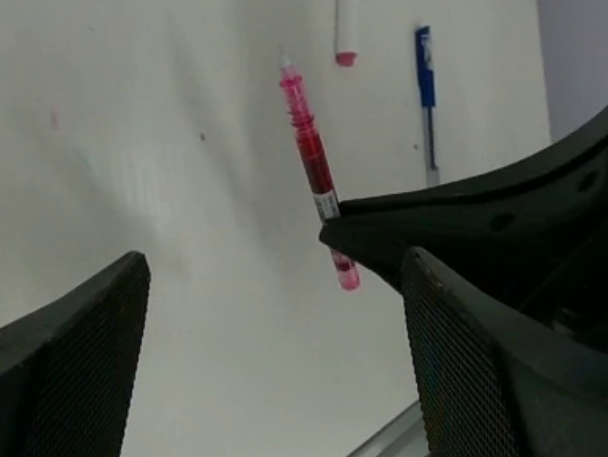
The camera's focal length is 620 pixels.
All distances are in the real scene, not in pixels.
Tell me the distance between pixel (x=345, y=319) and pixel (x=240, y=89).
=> 16.4 cm
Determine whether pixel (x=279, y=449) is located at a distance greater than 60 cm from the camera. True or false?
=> false
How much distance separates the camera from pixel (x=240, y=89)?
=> 32.8 cm
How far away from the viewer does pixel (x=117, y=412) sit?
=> 12.3 cm
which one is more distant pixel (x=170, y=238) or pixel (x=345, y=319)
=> pixel (x=345, y=319)
